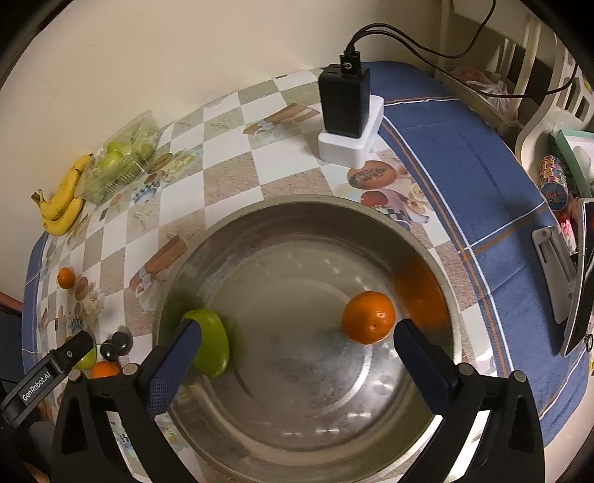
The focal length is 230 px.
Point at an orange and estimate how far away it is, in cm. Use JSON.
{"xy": [368, 317], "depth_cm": 13.8}
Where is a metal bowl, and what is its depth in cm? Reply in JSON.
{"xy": [297, 208], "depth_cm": 18.0}
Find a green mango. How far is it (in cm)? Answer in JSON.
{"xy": [212, 344], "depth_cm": 15.2}
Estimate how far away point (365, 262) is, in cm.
17.8
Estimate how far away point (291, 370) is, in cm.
16.2
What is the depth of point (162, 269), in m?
0.217
